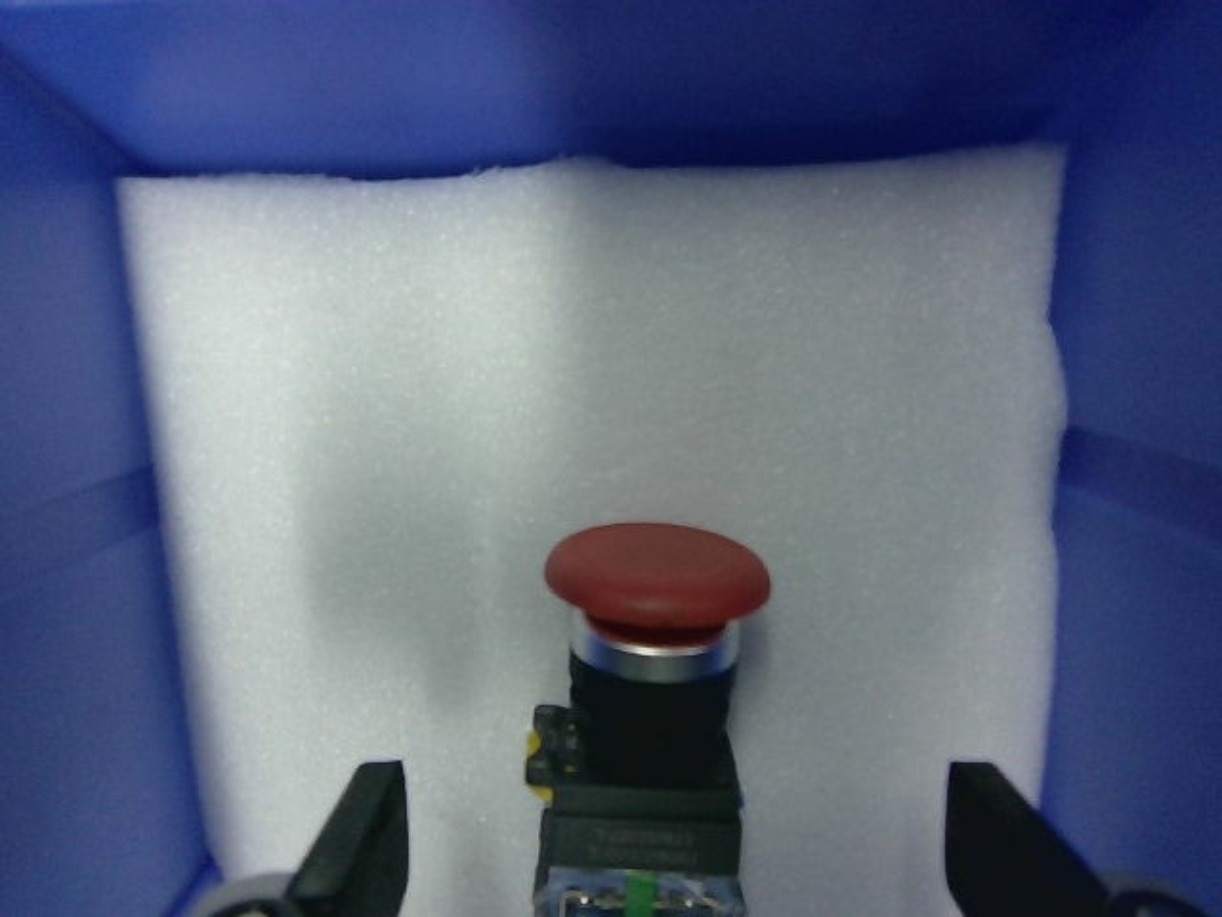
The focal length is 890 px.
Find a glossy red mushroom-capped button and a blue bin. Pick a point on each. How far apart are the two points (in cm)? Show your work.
Glossy red mushroom-capped button: pixel (642, 577), depth ~ 14.3 cm
Blue bin: pixel (138, 86), depth ~ 14.0 cm
Offset across the image ~ 11.2 cm
Depth offset = 14.3 - 14.0 = 0.3 cm
Straight-line distance = sqrt(offset across the image**2 + depth offset**2) = sqrt(11.2**2 + 0.3**2) = 11.2 cm
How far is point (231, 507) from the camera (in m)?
0.17
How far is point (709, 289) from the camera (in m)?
0.16
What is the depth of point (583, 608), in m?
0.14
